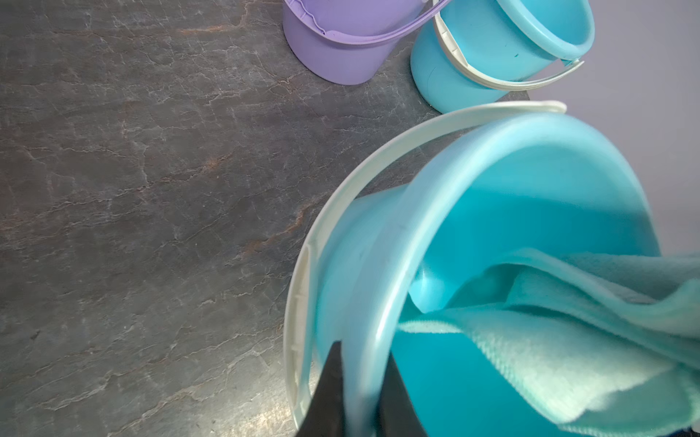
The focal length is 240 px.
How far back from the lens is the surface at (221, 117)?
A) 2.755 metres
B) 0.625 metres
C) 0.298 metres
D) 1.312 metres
C
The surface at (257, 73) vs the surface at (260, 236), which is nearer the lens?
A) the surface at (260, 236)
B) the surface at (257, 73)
A
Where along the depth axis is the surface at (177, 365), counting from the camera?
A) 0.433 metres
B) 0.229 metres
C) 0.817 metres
B
